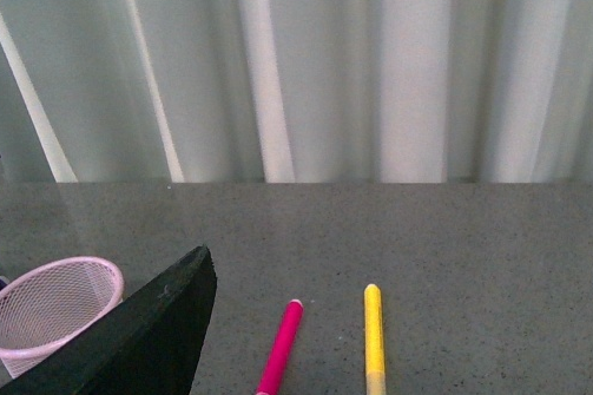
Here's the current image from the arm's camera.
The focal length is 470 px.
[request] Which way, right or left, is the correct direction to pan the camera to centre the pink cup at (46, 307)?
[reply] left
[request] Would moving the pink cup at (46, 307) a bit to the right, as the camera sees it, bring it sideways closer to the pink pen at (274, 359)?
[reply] yes
